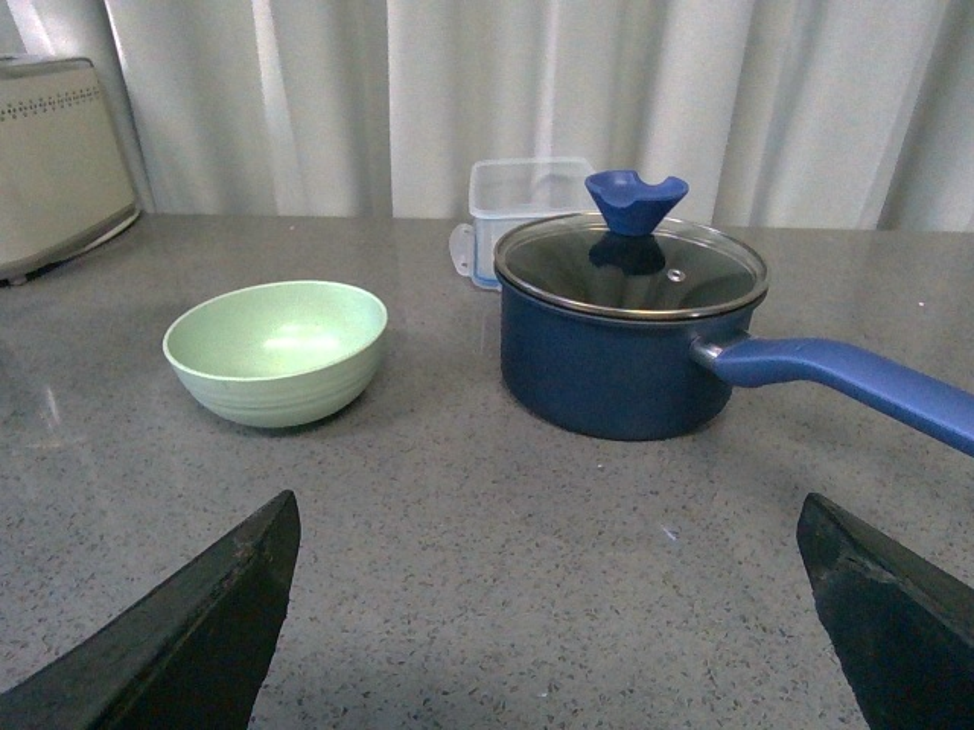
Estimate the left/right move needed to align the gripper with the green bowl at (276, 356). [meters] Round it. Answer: left by 0.16
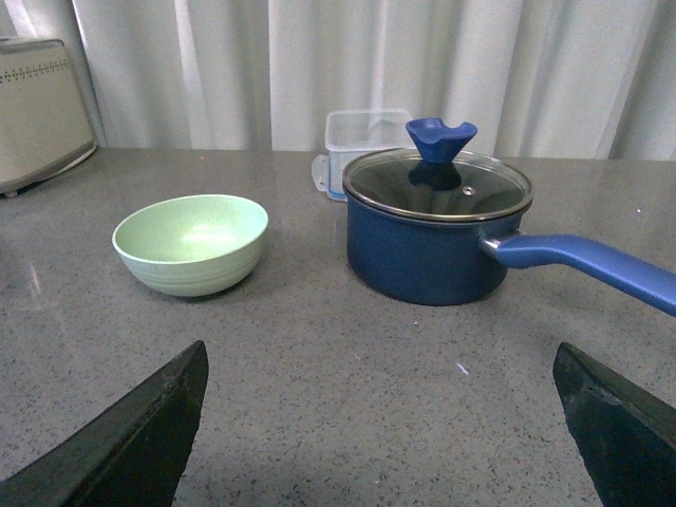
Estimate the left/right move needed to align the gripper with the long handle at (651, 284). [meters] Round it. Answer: right by 0.17
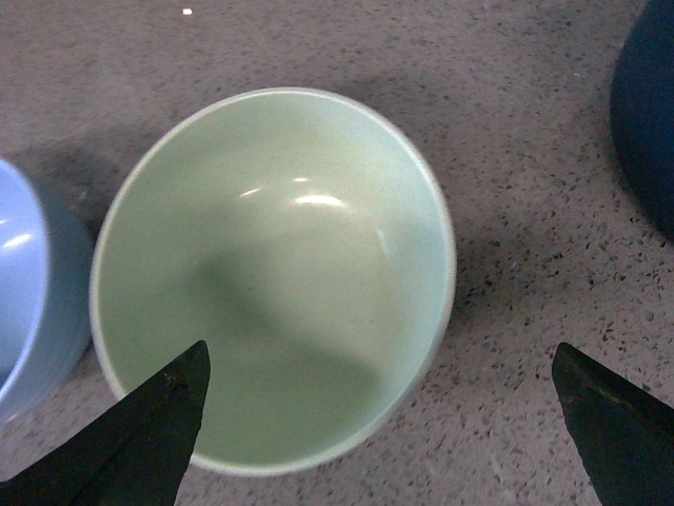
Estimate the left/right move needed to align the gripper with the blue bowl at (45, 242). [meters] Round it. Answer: left by 0.13
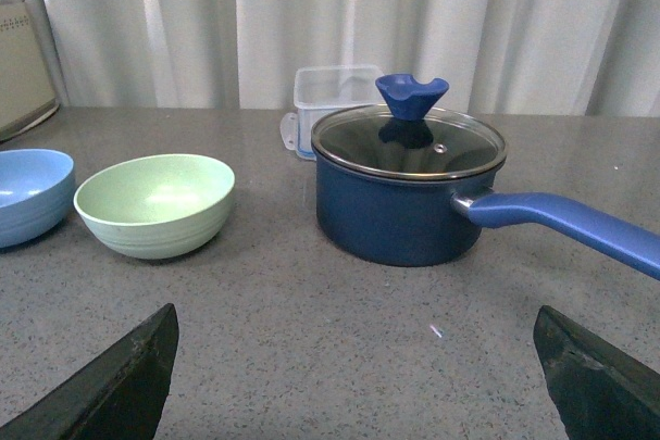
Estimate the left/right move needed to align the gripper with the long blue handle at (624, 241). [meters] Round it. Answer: right by 0.16
